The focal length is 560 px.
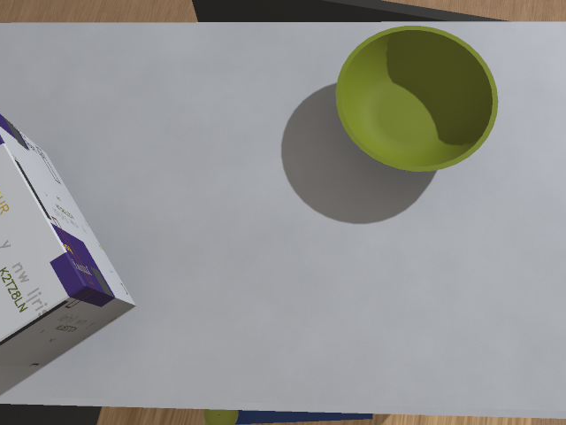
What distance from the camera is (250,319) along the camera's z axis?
31.5 cm

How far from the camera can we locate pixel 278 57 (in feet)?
1.178

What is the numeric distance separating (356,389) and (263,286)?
0.075 metres

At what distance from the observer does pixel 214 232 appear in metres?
0.329

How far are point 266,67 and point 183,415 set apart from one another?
0.820 meters

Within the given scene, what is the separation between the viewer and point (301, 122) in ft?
1.137

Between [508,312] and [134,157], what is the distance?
23.5cm

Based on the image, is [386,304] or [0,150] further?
[386,304]

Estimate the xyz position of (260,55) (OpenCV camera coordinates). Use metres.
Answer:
(-0.014, -0.100, 0.360)

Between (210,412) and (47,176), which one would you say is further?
(210,412)

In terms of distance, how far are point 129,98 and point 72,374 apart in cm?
16.8

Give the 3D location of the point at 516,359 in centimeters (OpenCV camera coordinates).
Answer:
(12.6, 8.0, 30.6)

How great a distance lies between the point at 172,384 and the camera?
30.7 cm

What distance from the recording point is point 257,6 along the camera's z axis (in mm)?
1083

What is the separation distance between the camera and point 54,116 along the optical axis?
352 millimetres

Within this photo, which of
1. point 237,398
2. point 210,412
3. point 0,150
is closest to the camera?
point 0,150

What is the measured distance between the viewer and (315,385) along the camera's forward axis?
305 mm

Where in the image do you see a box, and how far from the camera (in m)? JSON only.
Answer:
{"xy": [2, 242], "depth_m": 0.249}

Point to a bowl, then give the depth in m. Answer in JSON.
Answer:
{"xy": [416, 98], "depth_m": 0.344}
